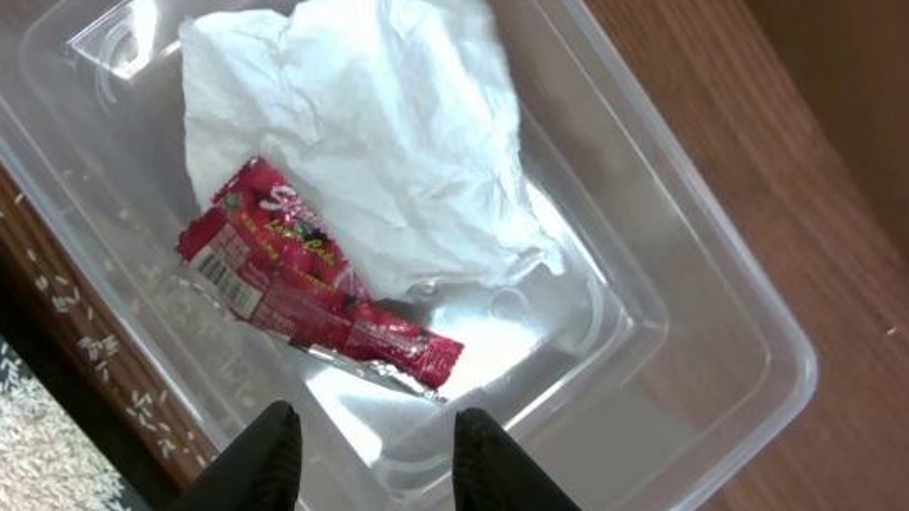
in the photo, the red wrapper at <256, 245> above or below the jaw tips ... above
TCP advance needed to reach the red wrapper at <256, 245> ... 15.4 centimetres
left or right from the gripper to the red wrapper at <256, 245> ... left
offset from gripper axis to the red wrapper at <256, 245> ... 5.7 centimetres to the left, 4.2 centimetres down
